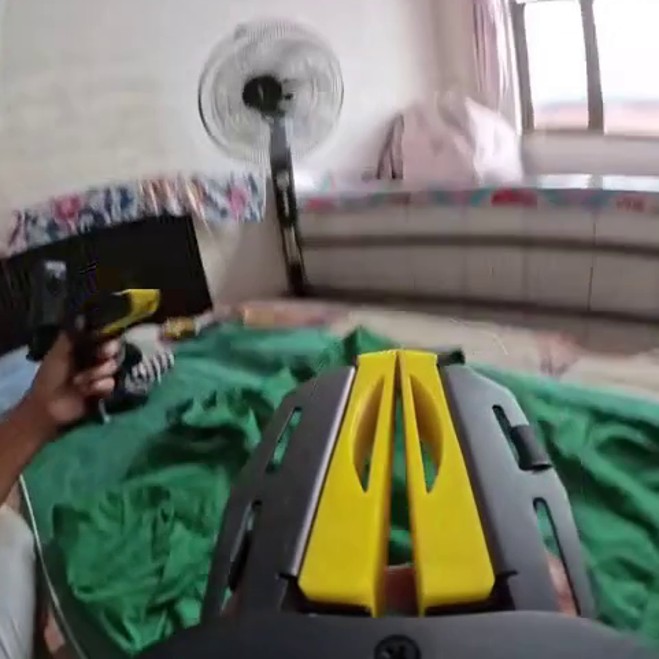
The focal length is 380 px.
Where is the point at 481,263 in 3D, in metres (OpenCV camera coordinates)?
(0.644, -0.295, 1.557)

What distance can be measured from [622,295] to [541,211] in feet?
1.496

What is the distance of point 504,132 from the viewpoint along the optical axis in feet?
7.769

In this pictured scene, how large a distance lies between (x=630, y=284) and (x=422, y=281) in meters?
0.934

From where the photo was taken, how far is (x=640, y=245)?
1.075 metres

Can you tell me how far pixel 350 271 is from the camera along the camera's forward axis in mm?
2065

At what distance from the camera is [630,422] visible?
526 mm

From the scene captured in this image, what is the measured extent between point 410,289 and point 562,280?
736 millimetres

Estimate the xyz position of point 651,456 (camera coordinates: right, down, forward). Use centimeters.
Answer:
(52.0, 20.3, 45.6)

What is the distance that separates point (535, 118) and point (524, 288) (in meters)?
1.865

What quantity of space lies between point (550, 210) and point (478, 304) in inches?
20.88

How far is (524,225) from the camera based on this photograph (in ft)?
4.488

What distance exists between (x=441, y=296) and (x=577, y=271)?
0.639 metres

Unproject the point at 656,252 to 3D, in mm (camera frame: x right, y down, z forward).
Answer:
(1151, -312, 1038)

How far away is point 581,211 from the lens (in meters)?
1.194

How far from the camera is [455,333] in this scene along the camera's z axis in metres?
1.132

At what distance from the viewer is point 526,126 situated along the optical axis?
244.3 cm

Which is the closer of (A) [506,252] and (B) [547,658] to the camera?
(B) [547,658]

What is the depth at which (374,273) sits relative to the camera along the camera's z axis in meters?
1.960
